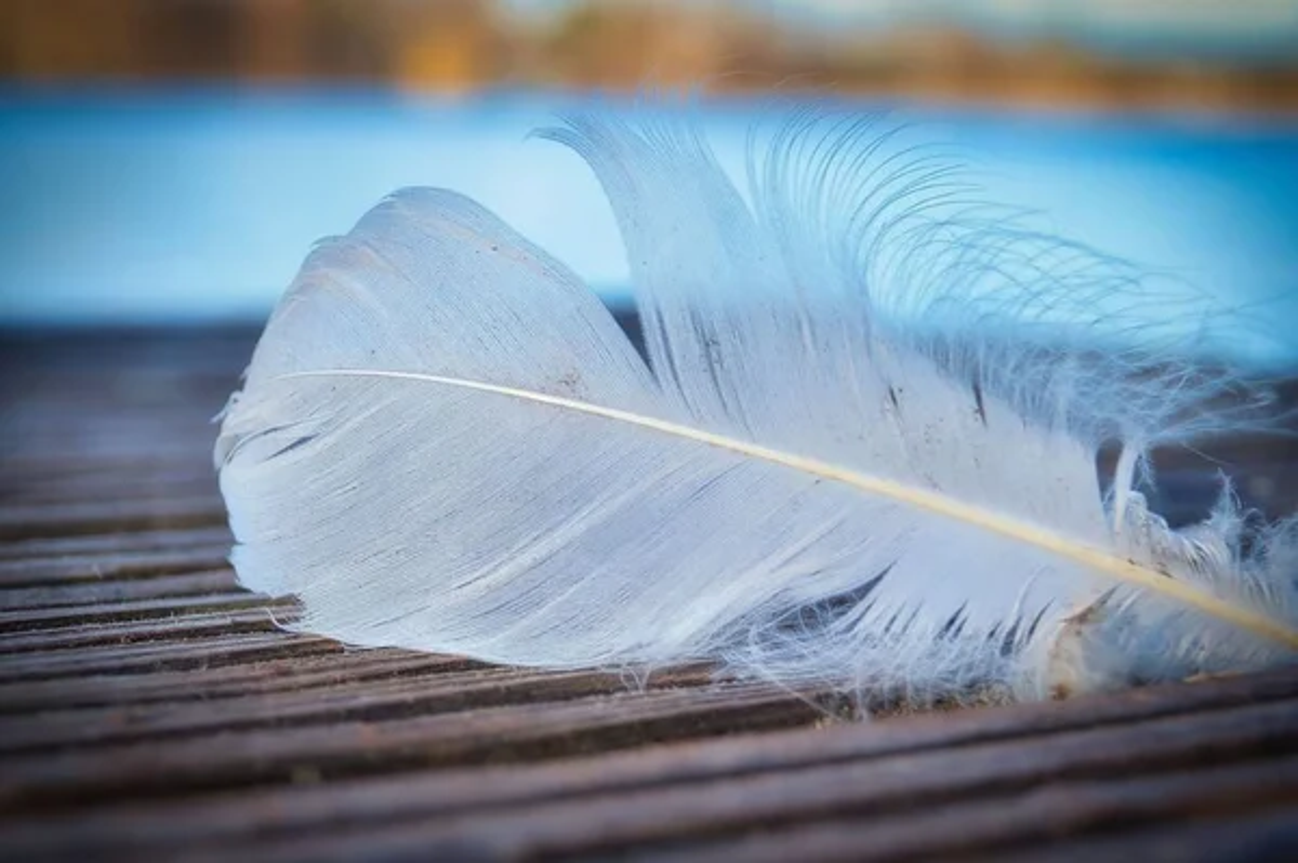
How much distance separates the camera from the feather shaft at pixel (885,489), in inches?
Approximately 7.3 inches
